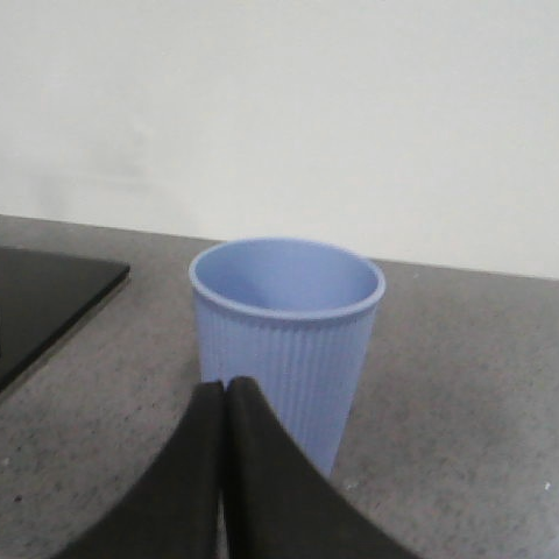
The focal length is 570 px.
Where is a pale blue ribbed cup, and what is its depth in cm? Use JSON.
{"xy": [301, 346], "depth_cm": 21.3}
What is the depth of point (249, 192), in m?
0.564
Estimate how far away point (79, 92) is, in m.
0.564
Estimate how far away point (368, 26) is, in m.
0.492
